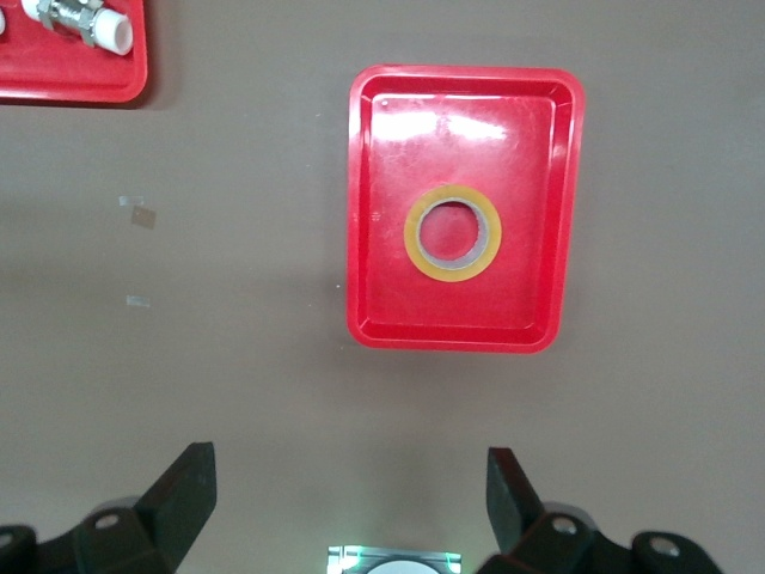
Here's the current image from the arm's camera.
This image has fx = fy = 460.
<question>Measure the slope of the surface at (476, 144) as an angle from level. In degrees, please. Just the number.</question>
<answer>1</answer>
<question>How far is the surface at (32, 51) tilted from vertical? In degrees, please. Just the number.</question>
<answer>90</answer>
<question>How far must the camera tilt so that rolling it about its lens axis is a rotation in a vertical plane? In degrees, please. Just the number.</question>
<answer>77</answer>
